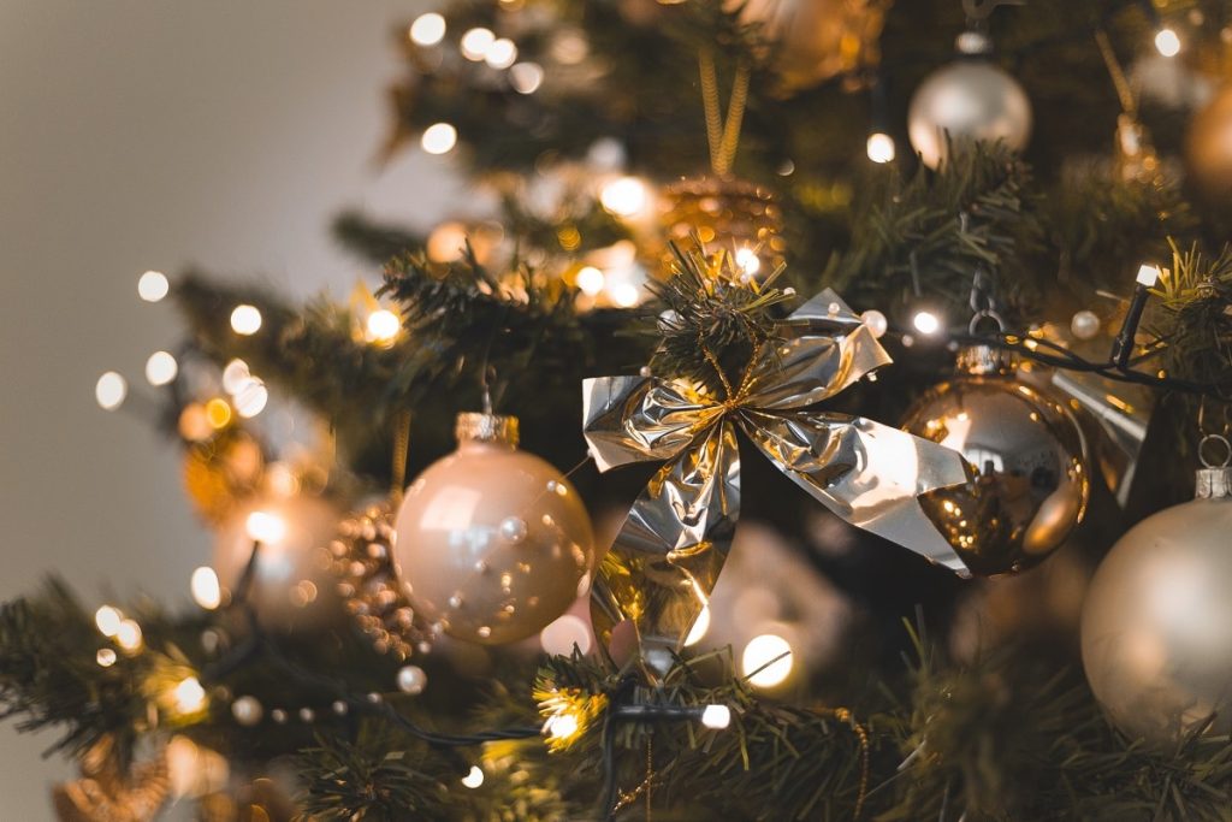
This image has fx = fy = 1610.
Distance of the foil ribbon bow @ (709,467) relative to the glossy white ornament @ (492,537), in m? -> 0.070 m.
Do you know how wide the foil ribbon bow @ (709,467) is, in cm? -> 10.6 cm.
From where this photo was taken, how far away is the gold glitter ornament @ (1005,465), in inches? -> 18.6 in.
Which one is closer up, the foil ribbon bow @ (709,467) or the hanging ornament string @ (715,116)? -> The foil ribbon bow.
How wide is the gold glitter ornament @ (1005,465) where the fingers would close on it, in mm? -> 67 mm.
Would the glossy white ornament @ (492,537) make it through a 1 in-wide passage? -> No.
